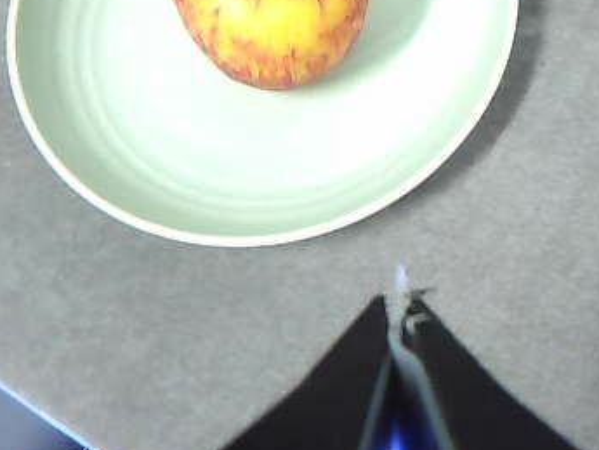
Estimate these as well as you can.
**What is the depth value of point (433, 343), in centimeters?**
11.0

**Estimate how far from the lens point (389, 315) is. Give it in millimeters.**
123

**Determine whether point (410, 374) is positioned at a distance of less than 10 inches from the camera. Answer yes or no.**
Yes

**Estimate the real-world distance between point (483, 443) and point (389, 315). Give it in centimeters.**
4.0

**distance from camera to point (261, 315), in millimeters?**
295

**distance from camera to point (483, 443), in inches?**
3.3

